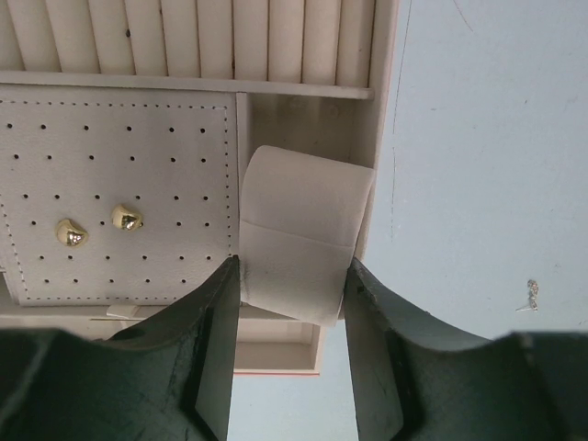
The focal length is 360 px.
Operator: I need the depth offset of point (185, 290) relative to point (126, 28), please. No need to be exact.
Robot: 4 cm
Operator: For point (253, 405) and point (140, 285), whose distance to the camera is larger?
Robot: point (253, 405)
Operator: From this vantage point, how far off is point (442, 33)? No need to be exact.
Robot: 20 cm
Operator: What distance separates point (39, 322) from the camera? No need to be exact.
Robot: 17 cm
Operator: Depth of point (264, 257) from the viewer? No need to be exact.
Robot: 14 cm
